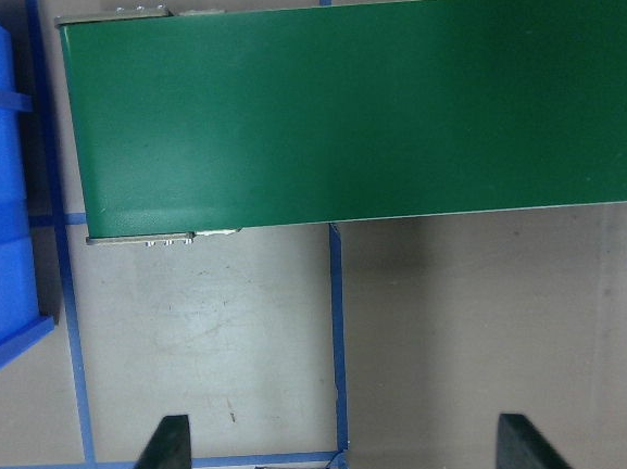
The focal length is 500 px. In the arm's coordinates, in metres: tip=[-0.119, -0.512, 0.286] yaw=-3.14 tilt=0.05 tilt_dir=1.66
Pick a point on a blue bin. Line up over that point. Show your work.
Blue bin: at (0, 324)
Spot straight below the gripper: (321, 257)
Error right in the picture: about -0.247 m
Error up in the picture: about -0.037 m
Picture right, in the arm's axes = (cos(yaw), sin(yaw)) = (cos(-3.14), sin(-3.14)) = (-1.000, -0.002)
Picture up, in the arm's axes = (-sin(yaw), cos(yaw)) = (0.002, -1.000)
Move = error right * picture right + error up * picture up = -0.247 * (-1.000, -0.002) + (-0.037) * (0.002, -1.000) = (0.247, 0.037) m
New position = tip + move = (-0.119, -0.512) + (0.247, 0.037) = (0.128, -0.475) m
Distance to move = sqrt(0.247^2 + 0.037^2) = 0.250 m
Lined up before the move (within 0.02 m)? 0.250 >= 0.02, so no
